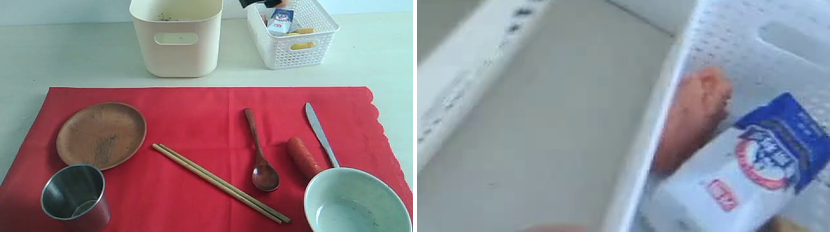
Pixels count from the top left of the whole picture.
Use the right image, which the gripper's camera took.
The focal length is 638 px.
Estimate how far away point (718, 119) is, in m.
0.37
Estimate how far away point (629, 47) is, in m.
0.41
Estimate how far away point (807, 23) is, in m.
0.35
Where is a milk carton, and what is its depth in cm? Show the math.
Position in the image: (744, 176)
Endpoints: (708, 144), (772, 218)
Size in the image = √((772 - 708)² + (218 - 144)²) = 98 px
Physical size ≈ 5.0 cm
Depth = focal length · physical size / size in the image = 638 · 5.0 / 98 = 32.6 cm
